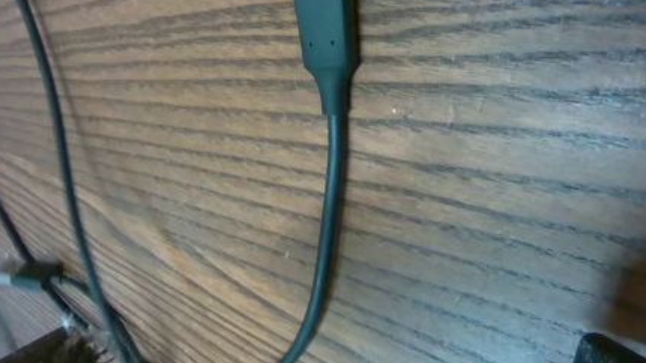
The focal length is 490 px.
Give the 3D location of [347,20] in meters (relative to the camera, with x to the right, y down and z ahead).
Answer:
(0.006, -0.039, 0.117)

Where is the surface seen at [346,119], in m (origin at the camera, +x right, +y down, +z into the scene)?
(0.006, -0.016, 0.128)

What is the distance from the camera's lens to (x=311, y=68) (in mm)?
123

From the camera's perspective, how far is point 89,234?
0.23 meters

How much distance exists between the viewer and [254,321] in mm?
169

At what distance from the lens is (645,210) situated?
92mm

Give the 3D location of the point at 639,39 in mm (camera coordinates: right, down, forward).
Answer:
(58, -26, 87)

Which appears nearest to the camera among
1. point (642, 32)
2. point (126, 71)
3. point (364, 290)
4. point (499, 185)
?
point (642, 32)

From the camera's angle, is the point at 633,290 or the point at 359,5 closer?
the point at 633,290

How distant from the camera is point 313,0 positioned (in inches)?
4.61

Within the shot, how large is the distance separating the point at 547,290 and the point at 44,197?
23.7 cm

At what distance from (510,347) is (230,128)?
102 millimetres

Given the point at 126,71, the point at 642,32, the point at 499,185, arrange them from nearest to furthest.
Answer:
the point at 642,32 → the point at 499,185 → the point at 126,71

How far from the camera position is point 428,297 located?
0.412 ft

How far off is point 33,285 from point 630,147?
0.28 meters

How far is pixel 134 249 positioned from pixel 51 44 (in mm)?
96

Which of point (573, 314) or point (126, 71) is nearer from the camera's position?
point (573, 314)

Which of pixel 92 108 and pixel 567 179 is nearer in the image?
pixel 567 179

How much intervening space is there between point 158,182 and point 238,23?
73 mm

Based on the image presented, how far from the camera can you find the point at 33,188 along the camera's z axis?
253 mm

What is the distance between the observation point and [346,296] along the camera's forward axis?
14.2cm

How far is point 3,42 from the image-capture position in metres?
0.24

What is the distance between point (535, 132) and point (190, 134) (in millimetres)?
113
